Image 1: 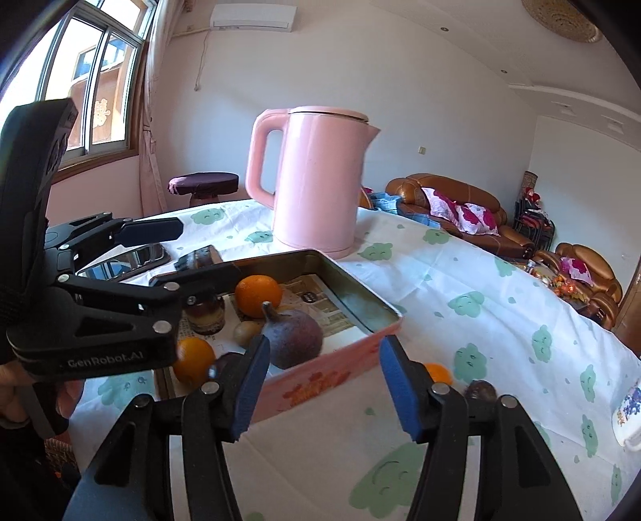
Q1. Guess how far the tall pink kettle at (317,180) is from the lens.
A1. 0.329 m

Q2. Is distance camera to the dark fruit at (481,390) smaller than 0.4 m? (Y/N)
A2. Y

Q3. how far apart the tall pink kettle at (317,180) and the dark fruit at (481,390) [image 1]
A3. 0.319 m

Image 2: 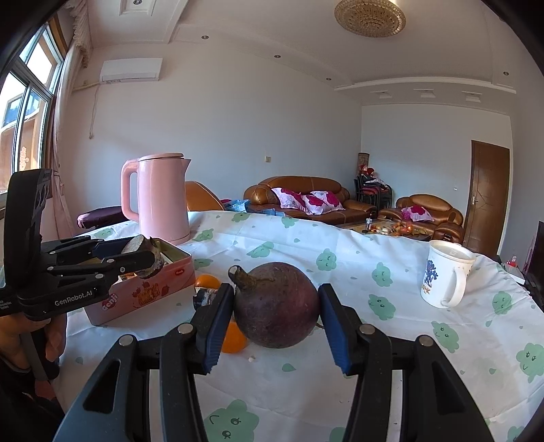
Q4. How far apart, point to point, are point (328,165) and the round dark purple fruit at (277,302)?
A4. 4.054 m

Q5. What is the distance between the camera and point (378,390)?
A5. 0.041 m

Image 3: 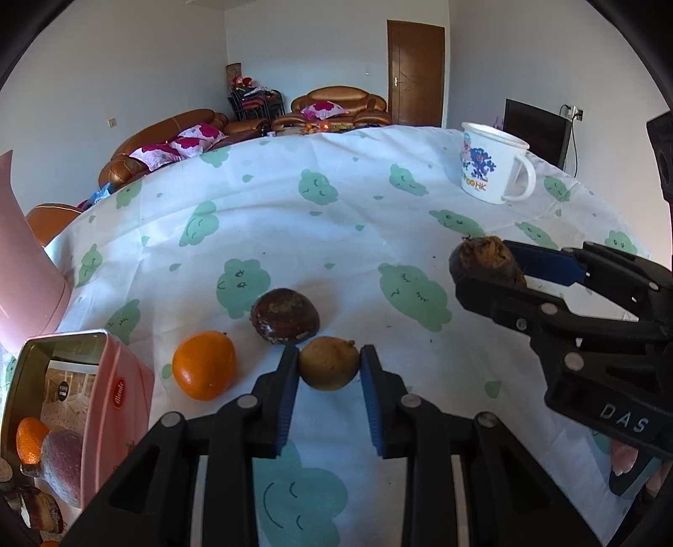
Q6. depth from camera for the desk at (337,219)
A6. 0.245 m

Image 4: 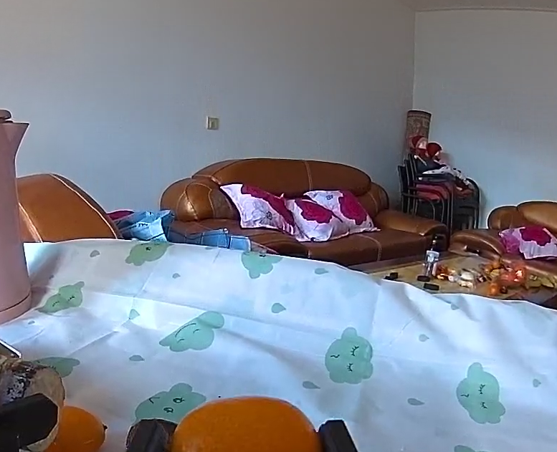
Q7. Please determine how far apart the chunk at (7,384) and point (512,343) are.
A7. 0.384 m

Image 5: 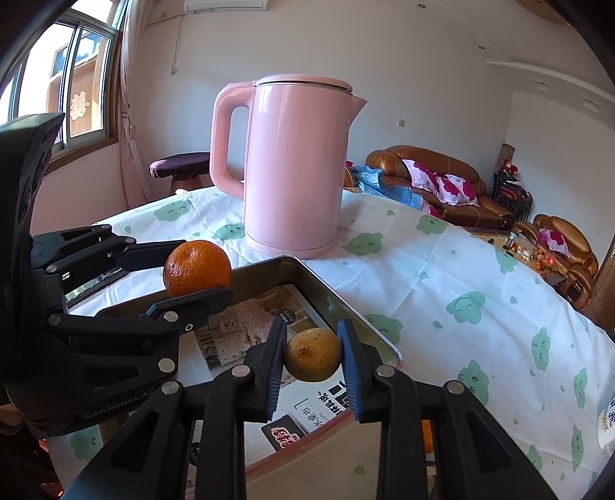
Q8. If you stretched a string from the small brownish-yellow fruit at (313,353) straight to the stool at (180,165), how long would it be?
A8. 1.885 m

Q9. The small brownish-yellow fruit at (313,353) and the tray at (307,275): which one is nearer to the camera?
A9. the small brownish-yellow fruit

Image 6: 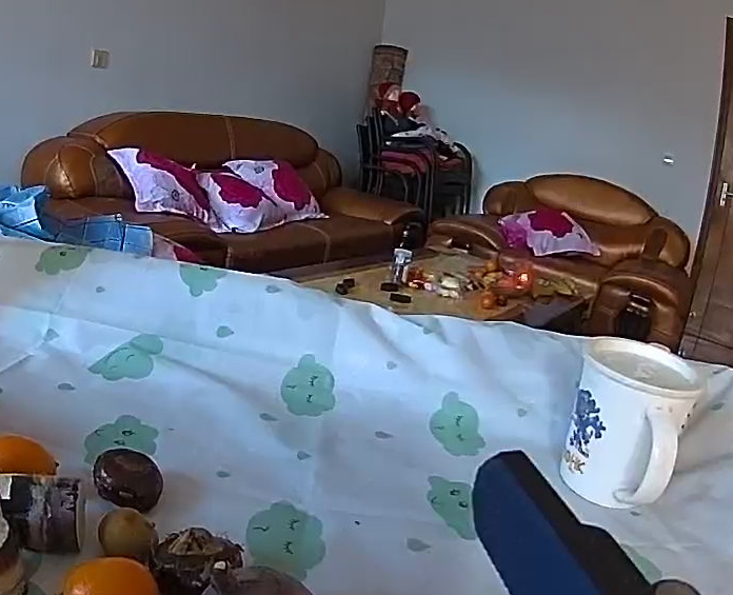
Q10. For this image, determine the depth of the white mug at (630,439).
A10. 0.397 m

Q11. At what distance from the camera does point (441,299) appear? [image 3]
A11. 0.171 m

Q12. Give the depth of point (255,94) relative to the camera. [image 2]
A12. 2.593 m

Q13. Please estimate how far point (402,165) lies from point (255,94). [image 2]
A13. 3.134 m

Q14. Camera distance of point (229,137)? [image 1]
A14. 1.939 m

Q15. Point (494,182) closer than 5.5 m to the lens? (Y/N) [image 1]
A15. Y

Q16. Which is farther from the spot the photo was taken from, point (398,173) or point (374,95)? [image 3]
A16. point (374,95)

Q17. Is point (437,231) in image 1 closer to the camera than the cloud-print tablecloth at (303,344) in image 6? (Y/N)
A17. Y

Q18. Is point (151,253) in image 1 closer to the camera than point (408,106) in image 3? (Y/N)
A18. Y

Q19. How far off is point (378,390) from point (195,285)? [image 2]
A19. 0.278 m

